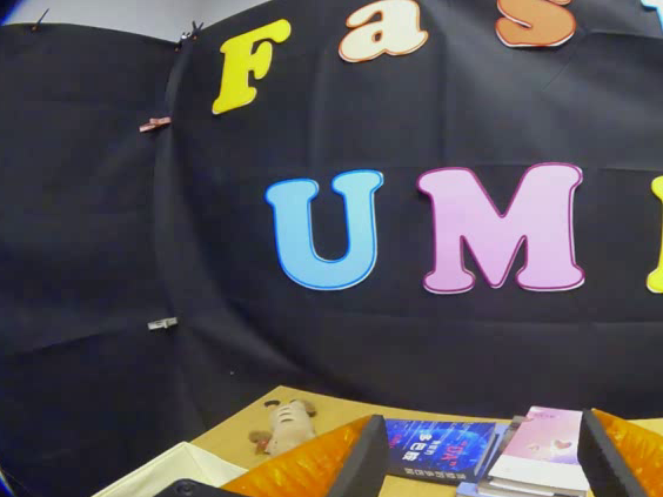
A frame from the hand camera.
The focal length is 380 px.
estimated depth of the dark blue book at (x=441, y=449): 585 mm
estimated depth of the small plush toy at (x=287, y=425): 765 mm
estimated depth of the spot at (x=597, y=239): 648 mm
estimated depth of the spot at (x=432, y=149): 819 mm
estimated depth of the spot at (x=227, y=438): 848 mm
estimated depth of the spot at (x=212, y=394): 1260 mm
